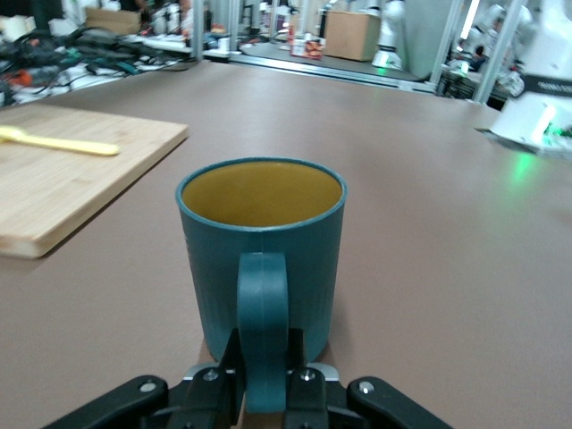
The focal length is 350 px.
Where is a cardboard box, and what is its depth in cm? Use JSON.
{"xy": [118, 21], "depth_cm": 213.6}
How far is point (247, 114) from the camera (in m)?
0.707
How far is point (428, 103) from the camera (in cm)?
119.4
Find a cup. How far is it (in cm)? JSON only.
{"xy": [261, 218], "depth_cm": 22.2}
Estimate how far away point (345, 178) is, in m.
0.464
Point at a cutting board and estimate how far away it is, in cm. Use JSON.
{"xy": [52, 189], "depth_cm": 30.1}
